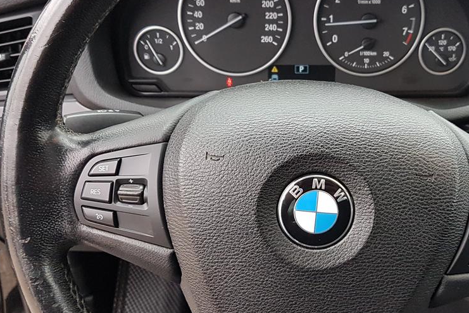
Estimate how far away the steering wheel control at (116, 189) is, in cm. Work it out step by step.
Opposite edges: (165, 143), (165, 247)
True size ~ 6.5 cm
Size in pixels = 247 - 143 = 104 px
Focal length ~ 610 px
Depth = focal length * true size / size in pixels = 610 * 6.5 / 104 = 38.1 cm
